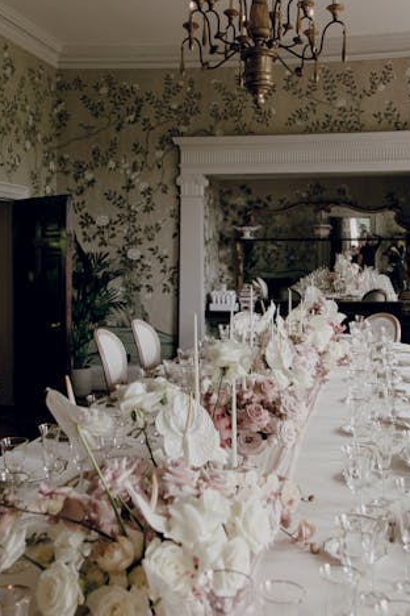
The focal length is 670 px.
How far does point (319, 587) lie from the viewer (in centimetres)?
133

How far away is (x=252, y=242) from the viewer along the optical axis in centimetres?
665

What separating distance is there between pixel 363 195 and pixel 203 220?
1.66 metres

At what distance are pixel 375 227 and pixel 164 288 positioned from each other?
2.10m

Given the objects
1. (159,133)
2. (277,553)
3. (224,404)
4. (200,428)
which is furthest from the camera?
(159,133)

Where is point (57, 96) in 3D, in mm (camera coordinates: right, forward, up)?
(-1358, 6042, 1938)

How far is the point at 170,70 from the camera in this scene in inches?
233

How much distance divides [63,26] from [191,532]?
205 inches

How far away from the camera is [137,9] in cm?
492

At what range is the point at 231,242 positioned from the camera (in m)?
6.71

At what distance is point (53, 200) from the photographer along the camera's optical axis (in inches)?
203

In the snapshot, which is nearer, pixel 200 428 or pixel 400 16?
pixel 200 428

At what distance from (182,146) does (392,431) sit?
4.45 meters

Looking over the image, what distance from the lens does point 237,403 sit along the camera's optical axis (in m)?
2.02

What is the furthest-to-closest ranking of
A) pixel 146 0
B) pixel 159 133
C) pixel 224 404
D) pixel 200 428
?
pixel 159 133, pixel 146 0, pixel 224 404, pixel 200 428

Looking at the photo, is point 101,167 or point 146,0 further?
point 101,167

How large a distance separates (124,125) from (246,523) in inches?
212

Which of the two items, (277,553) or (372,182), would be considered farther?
(372,182)

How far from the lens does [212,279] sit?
6.38 meters

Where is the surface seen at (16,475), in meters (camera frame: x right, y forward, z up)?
(-0.43, 1.58, -0.38)

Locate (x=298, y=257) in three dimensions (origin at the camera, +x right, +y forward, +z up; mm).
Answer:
(929, 6579, 504)

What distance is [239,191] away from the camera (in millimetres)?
6666

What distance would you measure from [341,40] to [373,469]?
4.64m
